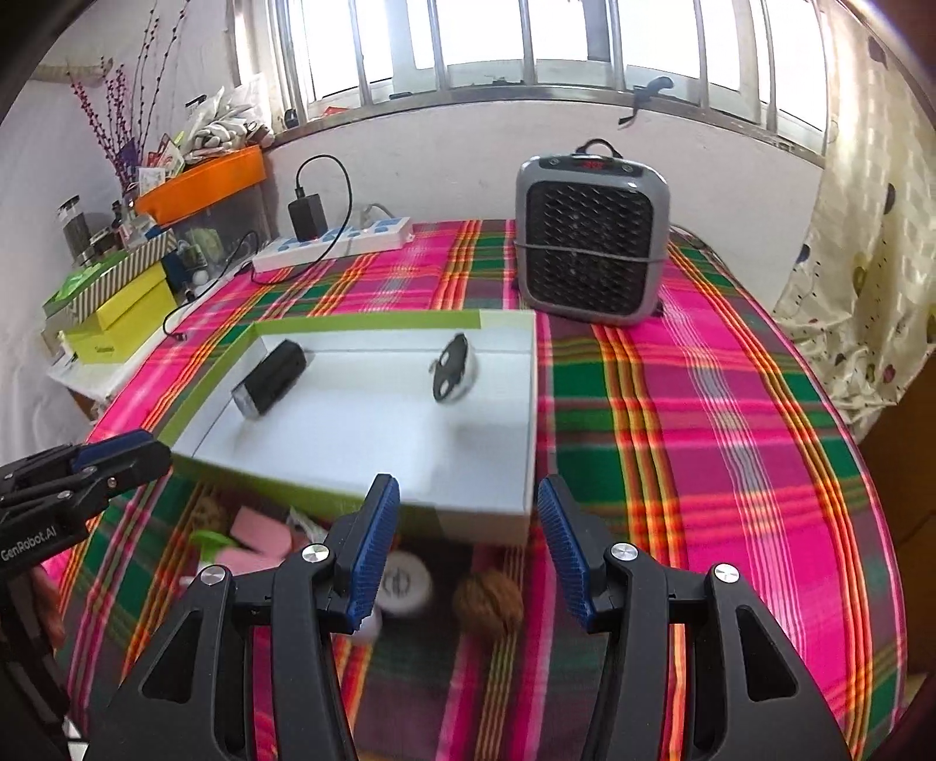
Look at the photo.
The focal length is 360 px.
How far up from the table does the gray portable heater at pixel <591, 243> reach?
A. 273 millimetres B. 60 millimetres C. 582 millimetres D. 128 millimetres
D
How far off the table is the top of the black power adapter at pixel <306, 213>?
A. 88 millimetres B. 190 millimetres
A
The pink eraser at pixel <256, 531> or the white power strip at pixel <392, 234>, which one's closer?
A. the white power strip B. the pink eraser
B
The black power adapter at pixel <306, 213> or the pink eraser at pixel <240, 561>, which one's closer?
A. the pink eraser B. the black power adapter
A
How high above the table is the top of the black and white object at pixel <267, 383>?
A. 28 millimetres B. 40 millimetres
A
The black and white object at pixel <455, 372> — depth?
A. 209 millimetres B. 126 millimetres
A
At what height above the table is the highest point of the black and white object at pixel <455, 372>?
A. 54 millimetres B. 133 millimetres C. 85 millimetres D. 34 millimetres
D
